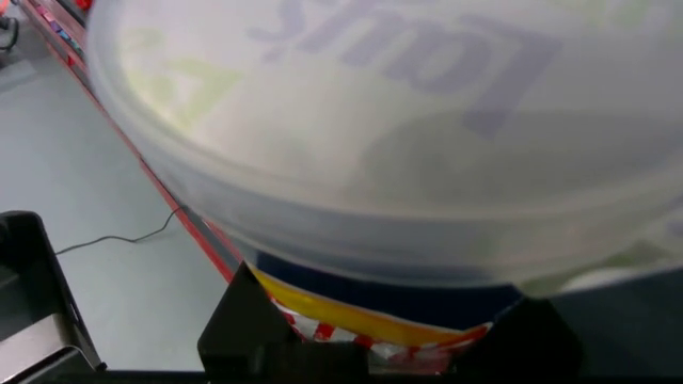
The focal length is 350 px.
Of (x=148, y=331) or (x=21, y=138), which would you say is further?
(x=21, y=138)

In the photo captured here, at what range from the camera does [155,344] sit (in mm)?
1129

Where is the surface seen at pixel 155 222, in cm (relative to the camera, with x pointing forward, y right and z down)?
(137.8, -72.2, 11.7)

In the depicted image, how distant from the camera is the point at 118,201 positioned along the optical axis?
1.466m

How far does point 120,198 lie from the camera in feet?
4.831

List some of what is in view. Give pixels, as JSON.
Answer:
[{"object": "white lid", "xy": [372, 107]}]

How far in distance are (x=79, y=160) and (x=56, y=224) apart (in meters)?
0.343

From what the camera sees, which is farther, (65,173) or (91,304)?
(65,173)

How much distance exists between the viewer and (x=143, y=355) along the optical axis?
111.6 centimetres

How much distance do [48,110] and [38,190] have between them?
0.584 metres

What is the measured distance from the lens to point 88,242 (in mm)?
1378

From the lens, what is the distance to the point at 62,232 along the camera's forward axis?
1.424 m

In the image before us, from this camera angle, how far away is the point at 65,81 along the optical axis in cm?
201.9

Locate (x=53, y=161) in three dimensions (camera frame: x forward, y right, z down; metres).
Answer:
(1.656, -1.353, -0.150)

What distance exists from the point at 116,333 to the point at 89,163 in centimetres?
85.6

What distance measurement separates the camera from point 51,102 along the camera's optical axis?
1921mm

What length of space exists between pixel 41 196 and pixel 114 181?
342mm
